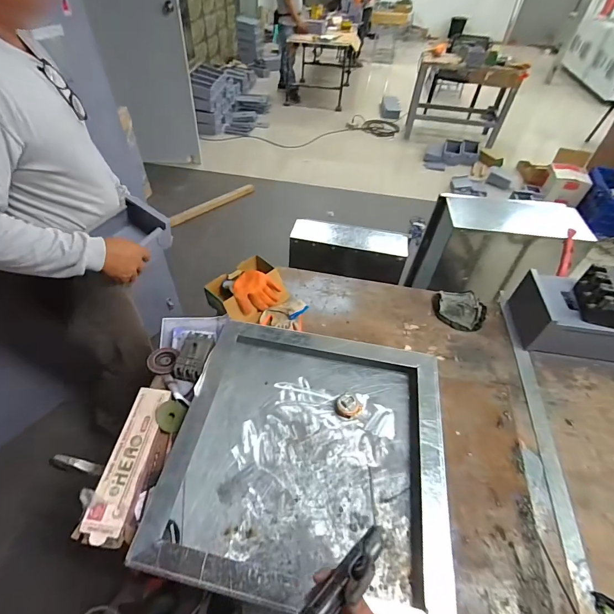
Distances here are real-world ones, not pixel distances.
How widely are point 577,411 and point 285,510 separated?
2.657 ft

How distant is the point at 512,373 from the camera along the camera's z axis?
1.051 metres

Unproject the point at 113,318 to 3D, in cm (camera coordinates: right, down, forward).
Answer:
(-61.1, 3.6, 105.8)

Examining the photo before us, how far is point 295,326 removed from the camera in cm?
111.6

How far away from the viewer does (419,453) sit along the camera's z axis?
32.62 inches

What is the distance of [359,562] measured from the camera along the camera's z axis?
1.482 ft

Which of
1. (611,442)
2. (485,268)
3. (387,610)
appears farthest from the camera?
(485,268)

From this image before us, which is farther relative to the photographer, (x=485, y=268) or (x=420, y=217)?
(x=420, y=217)

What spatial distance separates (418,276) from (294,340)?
1036mm

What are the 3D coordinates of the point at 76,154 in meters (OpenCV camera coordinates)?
(-0.562, -0.372, 0.805)

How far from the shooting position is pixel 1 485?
4.662 feet

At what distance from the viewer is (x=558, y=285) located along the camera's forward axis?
1175 millimetres

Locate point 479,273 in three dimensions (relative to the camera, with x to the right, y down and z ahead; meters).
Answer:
(0.937, -0.186, 1.978)

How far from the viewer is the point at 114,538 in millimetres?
700

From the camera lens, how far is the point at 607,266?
106.4 cm

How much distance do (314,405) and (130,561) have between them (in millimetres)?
501

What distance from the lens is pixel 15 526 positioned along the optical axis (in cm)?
138.7

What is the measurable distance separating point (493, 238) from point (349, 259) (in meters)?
0.759

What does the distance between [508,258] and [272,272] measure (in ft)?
3.861

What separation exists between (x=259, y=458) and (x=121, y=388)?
0.620 metres

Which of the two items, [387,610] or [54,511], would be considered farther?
[54,511]

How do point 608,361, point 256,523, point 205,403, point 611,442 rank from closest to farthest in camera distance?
1. point 256,523
2. point 205,403
3. point 611,442
4. point 608,361

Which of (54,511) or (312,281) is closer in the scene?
(312,281)
